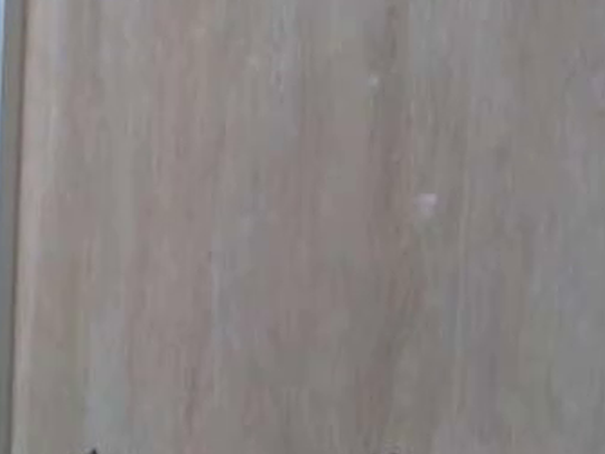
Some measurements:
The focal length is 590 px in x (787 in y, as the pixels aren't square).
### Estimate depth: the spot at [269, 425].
around 0.536 m

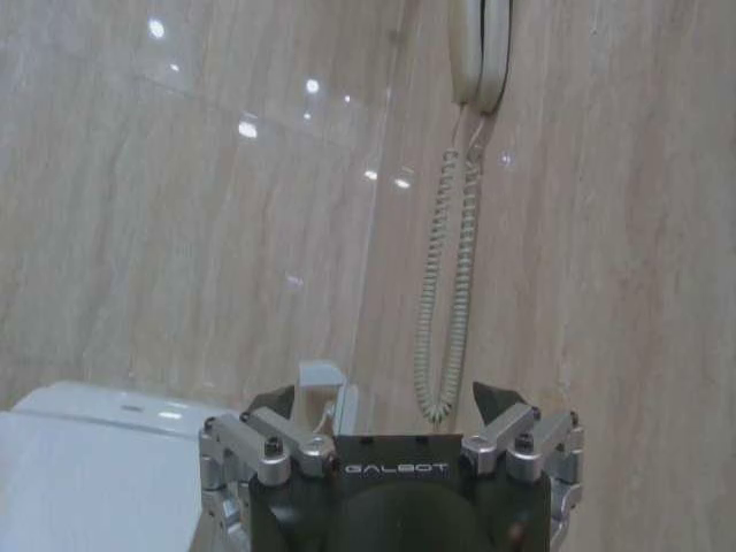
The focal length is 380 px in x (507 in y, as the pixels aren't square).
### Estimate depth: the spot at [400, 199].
around 0.806 m

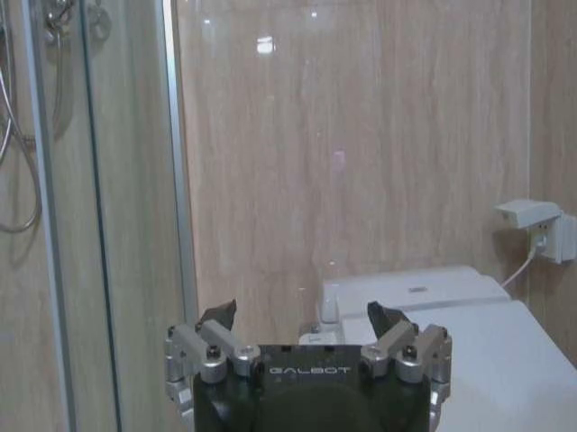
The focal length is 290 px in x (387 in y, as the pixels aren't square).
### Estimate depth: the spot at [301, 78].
around 0.833 m

